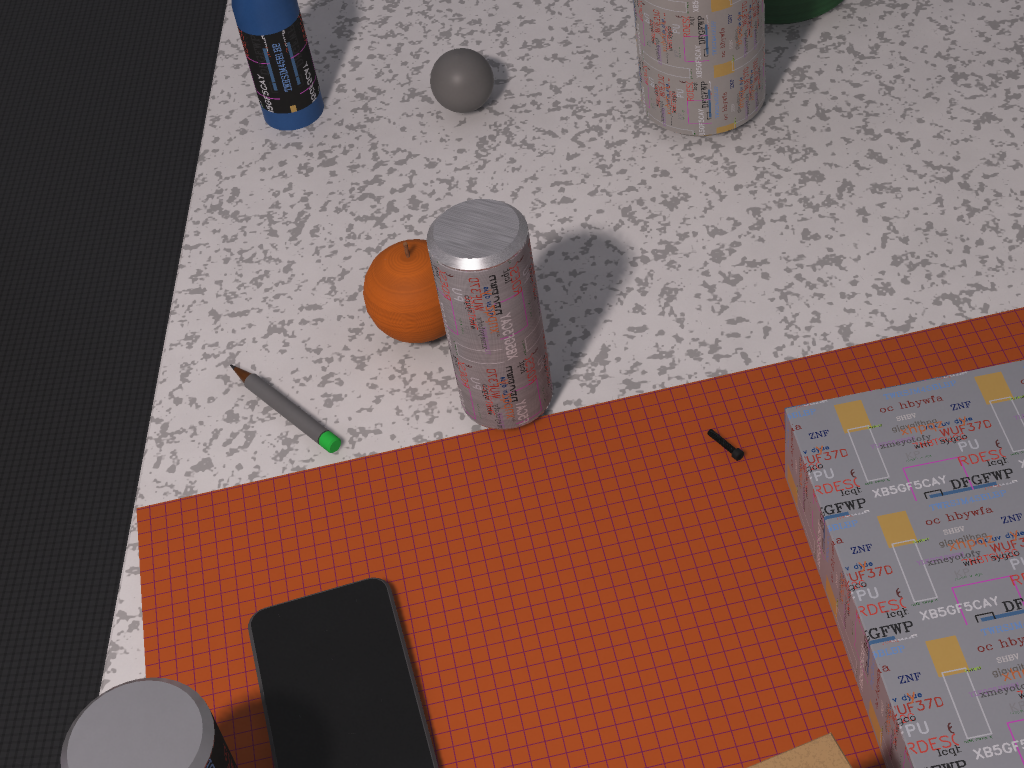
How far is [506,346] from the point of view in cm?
92.4

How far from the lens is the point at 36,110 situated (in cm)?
252.6

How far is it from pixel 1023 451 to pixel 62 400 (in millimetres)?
1508

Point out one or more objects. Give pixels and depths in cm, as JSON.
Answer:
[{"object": "can", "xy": [491, 312], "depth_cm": 90.3}, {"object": "ball", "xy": [461, 80], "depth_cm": 114.1}]

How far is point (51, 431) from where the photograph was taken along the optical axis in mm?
2095

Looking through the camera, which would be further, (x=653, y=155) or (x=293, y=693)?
(x=653, y=155)

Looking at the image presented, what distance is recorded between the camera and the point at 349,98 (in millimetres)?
1199

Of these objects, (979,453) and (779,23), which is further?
(779,23)

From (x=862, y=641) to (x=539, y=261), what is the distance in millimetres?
358

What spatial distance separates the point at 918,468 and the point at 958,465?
19 millimetres

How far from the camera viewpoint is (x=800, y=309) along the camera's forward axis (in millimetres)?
1015

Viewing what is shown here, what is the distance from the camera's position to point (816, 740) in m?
0.723

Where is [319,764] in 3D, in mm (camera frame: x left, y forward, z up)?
(93, 839, -184)

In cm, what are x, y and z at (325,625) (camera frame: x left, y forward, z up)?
(9.6, 89.3, -12.5)

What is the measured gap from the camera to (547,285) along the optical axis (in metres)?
1.054

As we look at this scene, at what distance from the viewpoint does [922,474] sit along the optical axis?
2.788 ft

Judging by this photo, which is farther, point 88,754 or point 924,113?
point 924,113

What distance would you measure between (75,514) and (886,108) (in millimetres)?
1200
